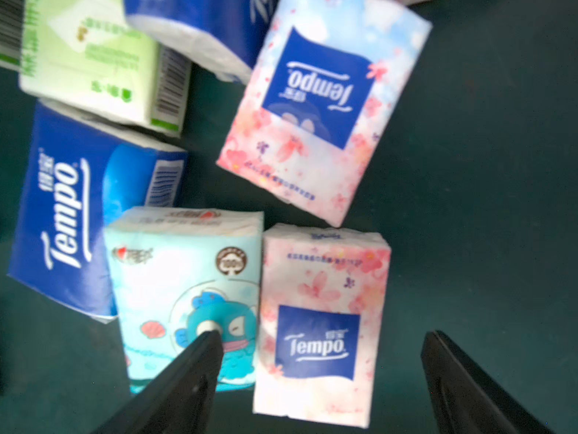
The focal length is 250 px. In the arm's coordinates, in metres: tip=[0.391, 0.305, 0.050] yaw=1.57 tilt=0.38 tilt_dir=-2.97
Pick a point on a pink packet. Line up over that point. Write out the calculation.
Pink packet: pixel (322, 283)
Where the gripper would land: (324, 340)
Error right in the image ≈ -0.001 m
Error up in the image ≈ 0.023 m
Image right, in the arm's axes = (cos(yaw), sin(yaw)) = (cos(1.57), sin(1.57)) = (0.001, 1.000)
Image up, in the arm's axes = (-sin(yaw), cos(yaw)) = (-1.000, 0.001)
Move = error right · image right + error up · image up = -0.001 · (0.001, 1.000) + 0.023 · (-1.000, 0.001) = (-0.023, -0.001) m
Goal = tip + move = (0.391, 0.305) + (-0.023, -0.001) = (0.368, 0.304) m
Distance to move = √((-0.023)² + (-0.001)²) = 0.023 m
Lined up to begin with (within 0.02 m)? 0.023 ≥ 0.02, so no
